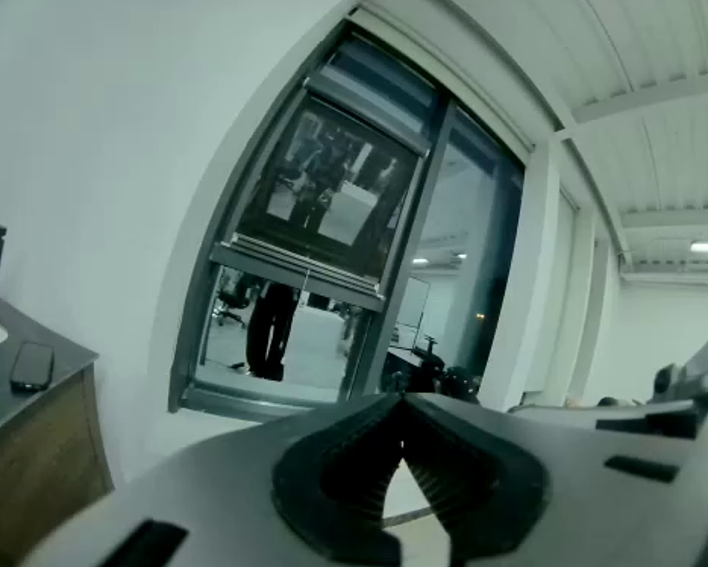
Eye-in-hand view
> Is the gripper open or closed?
Closed, with fingertips together
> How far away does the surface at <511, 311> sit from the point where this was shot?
~123.3 cm
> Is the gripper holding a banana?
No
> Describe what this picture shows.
A black-fingered gripper points toward a dark-framed window in a white-walled room, with a phone lying on a dark-topped surface at the left and reflections of the room in the glass.
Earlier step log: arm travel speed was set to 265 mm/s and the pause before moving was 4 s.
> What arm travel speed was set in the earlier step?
The arm travel speed was set to 265 mm/s.
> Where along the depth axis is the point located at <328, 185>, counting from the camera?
~95.8 cm
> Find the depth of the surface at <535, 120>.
~109.3 cm
